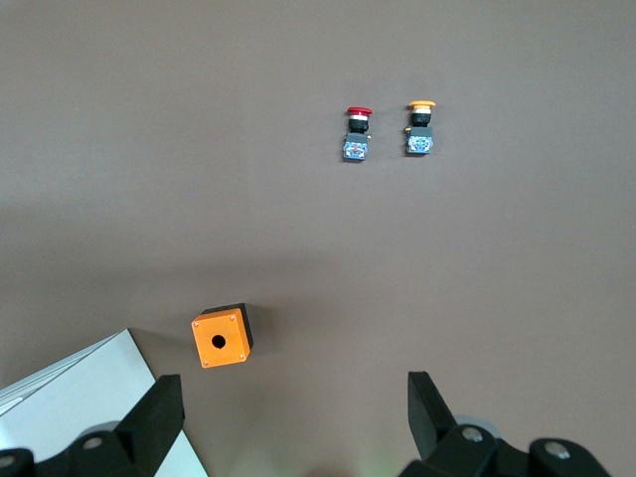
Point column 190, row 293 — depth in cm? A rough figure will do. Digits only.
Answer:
65
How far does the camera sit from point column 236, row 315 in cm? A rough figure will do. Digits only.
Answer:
59
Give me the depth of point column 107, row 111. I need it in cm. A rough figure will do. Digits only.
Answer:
62
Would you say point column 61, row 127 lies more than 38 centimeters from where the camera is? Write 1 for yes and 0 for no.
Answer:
1
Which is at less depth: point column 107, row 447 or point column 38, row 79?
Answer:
point column 107, row 447
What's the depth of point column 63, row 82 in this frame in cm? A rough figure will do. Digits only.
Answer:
61
